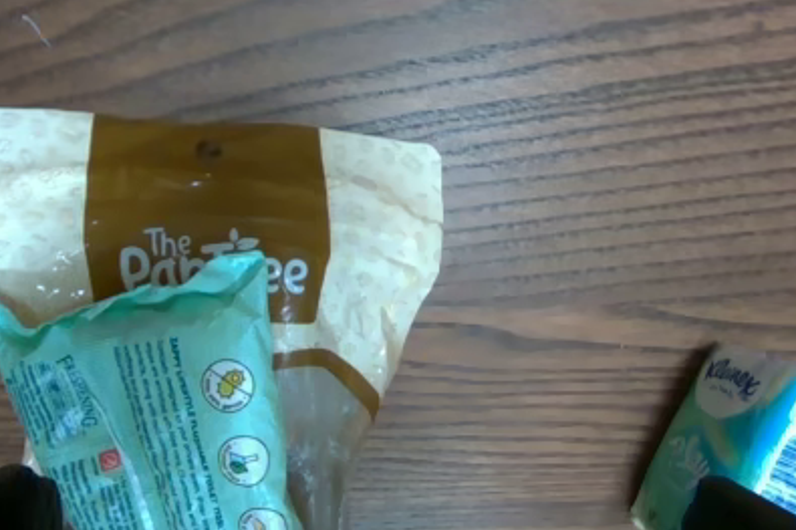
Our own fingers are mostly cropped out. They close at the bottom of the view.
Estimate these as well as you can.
Projected onto the approach axis, the distance from the fingertips to the small teal tissue packet comes to 84 millimeters.
The off-center distance of the small teal tissue packet from the gripper centerline is 119 millimeters right.
